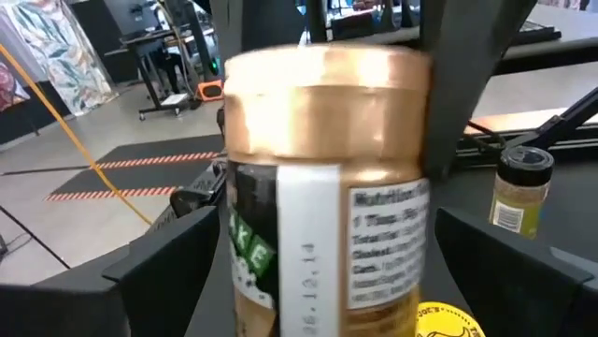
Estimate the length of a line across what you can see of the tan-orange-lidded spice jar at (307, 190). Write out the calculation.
Physical size ≈ 5.2 cm
Opposite edges: (227, 190), (428, 190)
Size in pixels = 428 - 227 = 201 px
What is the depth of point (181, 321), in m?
0.08
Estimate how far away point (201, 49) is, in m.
3.96
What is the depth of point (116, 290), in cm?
5.7
